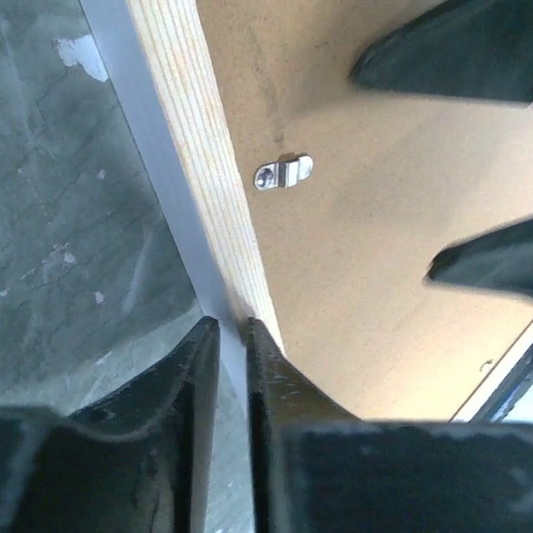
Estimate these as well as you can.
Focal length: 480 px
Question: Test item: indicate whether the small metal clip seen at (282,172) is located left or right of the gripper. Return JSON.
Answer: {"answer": "right"}

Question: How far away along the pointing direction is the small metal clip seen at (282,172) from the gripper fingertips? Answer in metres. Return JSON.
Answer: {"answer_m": 0.034}

